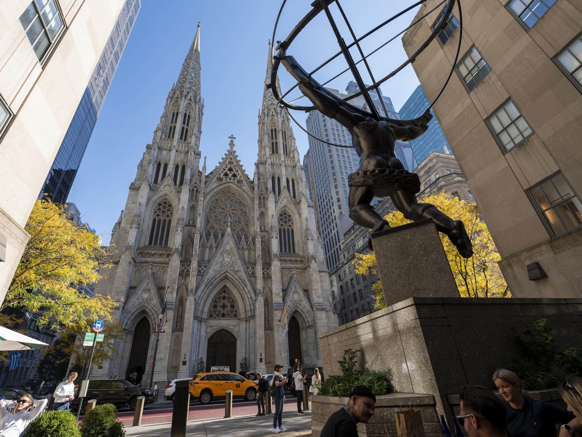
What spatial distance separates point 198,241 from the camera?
32489mm

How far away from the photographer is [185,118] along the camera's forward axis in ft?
139

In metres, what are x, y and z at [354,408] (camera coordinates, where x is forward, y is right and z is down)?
(2.88, 0.58, 1.75)

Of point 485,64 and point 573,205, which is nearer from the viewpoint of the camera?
point 573,205

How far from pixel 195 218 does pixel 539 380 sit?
33967 millimetres

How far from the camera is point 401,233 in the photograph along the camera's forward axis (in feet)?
18.0

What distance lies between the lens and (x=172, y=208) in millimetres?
34011

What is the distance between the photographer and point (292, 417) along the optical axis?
9988 millimetres

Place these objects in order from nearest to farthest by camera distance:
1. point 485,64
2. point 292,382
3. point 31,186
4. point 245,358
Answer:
point 31,186 → point 485,64 → point 292,382 → point 245,358

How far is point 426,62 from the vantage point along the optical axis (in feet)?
52.5

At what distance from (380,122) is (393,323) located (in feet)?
13.5

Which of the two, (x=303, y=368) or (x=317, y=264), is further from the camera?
(x=317, y=264)

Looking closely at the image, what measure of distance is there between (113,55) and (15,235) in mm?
60599

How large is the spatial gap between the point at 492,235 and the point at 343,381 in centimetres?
1044

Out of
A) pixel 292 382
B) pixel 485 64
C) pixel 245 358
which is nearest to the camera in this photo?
pixel 485 64

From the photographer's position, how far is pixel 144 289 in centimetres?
2842

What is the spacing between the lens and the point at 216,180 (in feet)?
125

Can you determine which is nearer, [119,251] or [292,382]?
[292,382]

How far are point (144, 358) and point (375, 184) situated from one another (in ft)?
95.6

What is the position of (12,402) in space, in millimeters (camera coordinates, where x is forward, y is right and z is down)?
(5680, -5179, 3414)

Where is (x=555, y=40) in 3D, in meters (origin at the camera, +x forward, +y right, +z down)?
(10.50, 8.75, -5.88)

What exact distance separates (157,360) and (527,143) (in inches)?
1088

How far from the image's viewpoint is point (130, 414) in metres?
14.0
